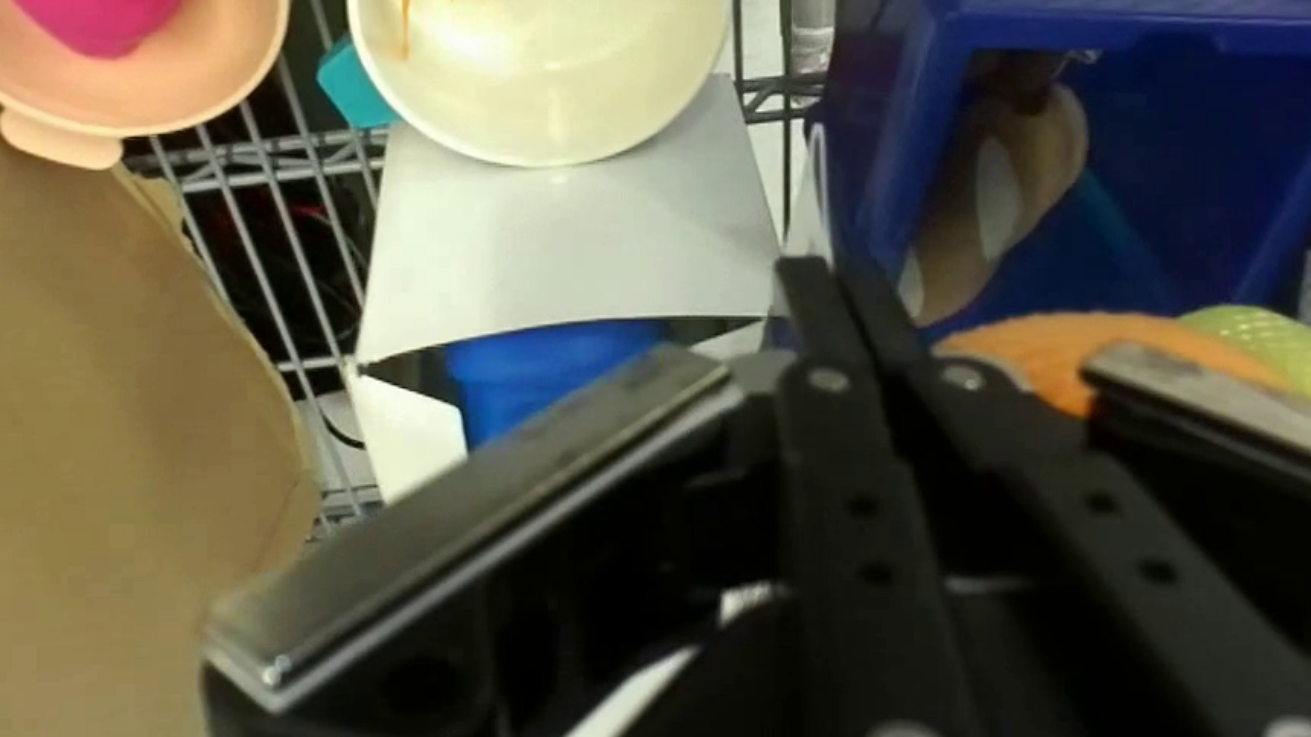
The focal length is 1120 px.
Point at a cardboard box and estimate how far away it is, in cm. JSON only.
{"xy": [628, 236], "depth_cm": 37.4}
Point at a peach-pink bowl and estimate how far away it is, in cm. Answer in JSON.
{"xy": [79, 102], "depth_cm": 38.3}
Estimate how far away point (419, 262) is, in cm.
38.0
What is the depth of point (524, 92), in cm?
41.9
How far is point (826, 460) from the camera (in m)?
0.102
